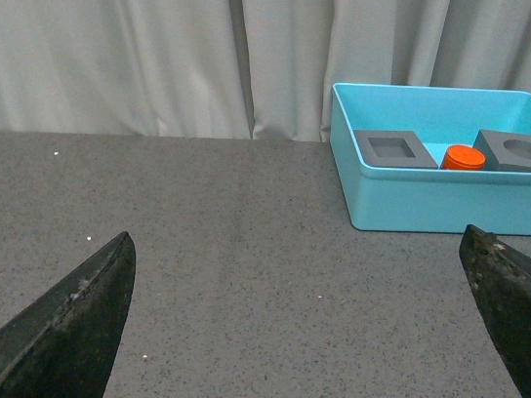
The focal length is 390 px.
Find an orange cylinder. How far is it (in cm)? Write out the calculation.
Pixel: (462, 158)
Endpoints: (444, 156), (485, 158)
Span in pixels = sqrt((485 - 444)^2 + (158 - 156)^2) = 41 px
Real span ≈ 5.0 cm
Depth = focal length * real span / span in pixels = 390 * 5.0 / 41 = 47.6 cm
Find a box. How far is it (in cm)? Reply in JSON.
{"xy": [418, 200], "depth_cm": 45.3}
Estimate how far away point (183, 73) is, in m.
0.622
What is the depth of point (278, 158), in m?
0.630
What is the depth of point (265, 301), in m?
0.399
